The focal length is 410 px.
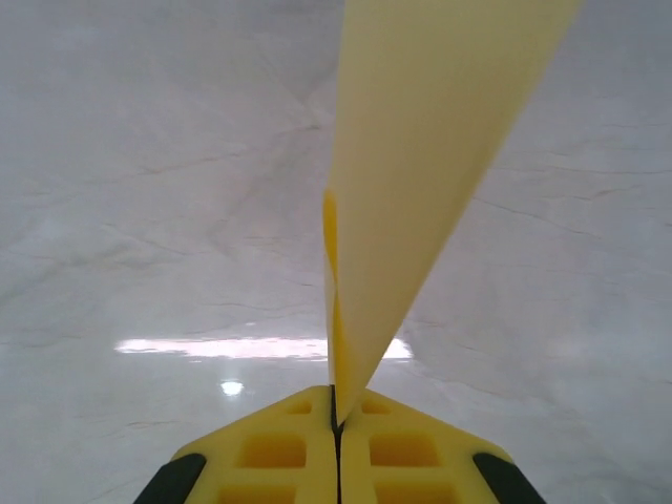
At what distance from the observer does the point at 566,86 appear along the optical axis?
232 millimetres

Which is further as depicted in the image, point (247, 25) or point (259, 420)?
point (247, 25)

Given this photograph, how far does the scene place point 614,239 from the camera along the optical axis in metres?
0.253

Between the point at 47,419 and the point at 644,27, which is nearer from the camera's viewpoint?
the point at 644,27

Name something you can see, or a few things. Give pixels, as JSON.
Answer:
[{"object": "pale-yellow paper plane", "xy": [420, 158]}]

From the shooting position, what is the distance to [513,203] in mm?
245

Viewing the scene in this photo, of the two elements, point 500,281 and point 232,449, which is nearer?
point 232,449

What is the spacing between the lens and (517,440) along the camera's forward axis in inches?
11.04

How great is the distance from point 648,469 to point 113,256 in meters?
0.387

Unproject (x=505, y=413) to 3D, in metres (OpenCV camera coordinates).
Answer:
(0.117, 0.107, 0.275)

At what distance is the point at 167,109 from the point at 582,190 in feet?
0.805

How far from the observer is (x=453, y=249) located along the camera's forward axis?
0.250 m

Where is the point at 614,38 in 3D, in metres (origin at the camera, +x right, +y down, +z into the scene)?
(0.158, -0.120, 0.228)

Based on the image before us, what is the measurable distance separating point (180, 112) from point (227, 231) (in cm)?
7.1

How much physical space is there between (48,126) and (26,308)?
10.9 cm

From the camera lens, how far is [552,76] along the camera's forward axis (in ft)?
0.758

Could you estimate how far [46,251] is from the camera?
0.241 meters

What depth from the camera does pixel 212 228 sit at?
0.794 ft
